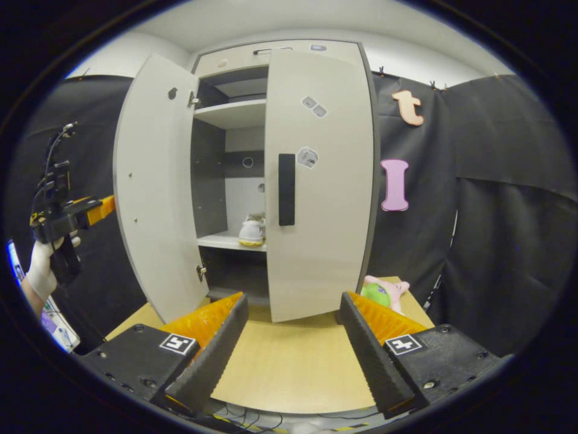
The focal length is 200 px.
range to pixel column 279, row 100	13.1 in.
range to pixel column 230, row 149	27.8 in.
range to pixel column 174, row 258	16.5 in.
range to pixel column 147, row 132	11.4 in.
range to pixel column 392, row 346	2.4 in.
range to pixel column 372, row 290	27.6 in.
